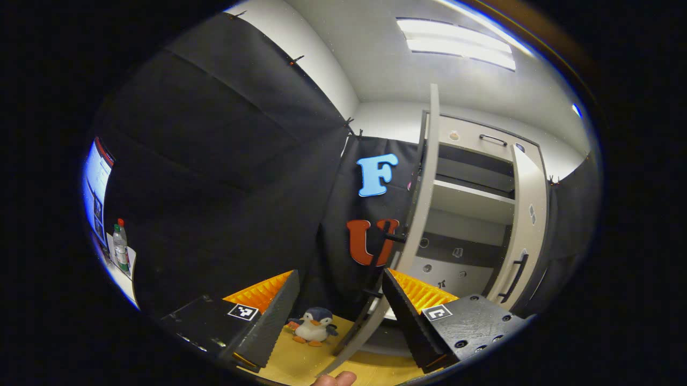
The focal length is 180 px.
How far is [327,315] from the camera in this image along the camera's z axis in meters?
0.451

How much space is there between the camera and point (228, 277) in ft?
1.868

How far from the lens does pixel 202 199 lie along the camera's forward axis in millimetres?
472

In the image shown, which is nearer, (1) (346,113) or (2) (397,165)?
(2) (397,165)

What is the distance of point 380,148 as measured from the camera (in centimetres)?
124.8

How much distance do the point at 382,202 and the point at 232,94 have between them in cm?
103.1

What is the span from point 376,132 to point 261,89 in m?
1.882

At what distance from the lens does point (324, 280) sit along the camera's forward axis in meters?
0.982

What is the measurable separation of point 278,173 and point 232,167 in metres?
0.254

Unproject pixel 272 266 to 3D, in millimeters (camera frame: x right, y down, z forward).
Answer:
(-407, 434, 811)

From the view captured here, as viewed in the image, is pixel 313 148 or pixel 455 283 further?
pixel 313 148

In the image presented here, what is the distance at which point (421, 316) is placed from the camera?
6.7cm

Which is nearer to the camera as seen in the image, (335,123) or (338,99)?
(335,123)

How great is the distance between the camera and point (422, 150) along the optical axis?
460 millimetres

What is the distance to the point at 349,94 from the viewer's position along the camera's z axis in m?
2.070

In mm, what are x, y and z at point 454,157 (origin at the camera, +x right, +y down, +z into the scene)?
(366, -151, 496)

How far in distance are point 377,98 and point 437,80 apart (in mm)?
1058
